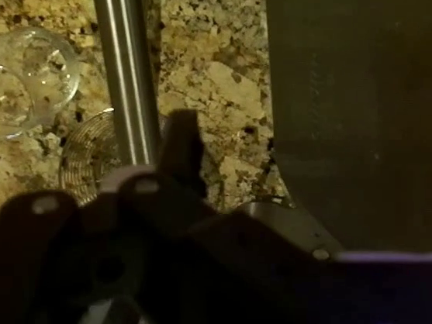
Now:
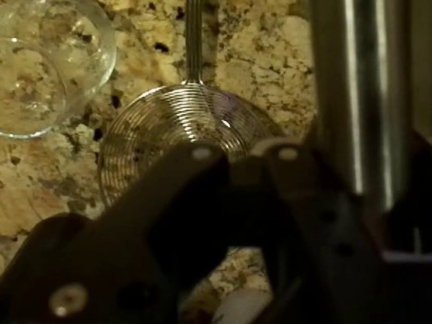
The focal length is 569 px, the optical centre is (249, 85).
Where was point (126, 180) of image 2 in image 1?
[83, 181]
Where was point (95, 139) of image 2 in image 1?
[61, 146]
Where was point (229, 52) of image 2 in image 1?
[167, 85]
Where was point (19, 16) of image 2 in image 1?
[8, 46]
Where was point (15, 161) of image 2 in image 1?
out of view
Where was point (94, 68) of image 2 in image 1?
[63, 89]
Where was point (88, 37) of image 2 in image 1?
[59, 66]
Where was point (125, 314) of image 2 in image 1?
on the gripper
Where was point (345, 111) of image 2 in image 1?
moved
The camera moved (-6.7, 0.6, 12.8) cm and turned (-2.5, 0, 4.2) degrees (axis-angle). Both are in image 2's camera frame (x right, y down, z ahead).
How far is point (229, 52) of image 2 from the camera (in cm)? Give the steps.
In image 1: (167, 85)
Lens distortion: small
Corrected for the turn = (167, 85) rotated by (2.5, 0, -4.2) degrees = (166, 66)
Parallax in x = 166 − 229 = -63 px
Pixels from centre = 166 − 249 = -83 px
Depth = (focal length × move right − pixels from centre × move ahead) ÷ parallax = (569 × (-6.7) − (-83) × 12.8) ÷ (-63) = (-3812.3 − (-1062.4)) ÷ (-63) = -2749.9 ÷ (-63) = 43.6 cm
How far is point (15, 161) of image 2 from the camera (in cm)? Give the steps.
In image 1: out of view, so can't triangulate
Depth by eye ≈ 49.6 cm
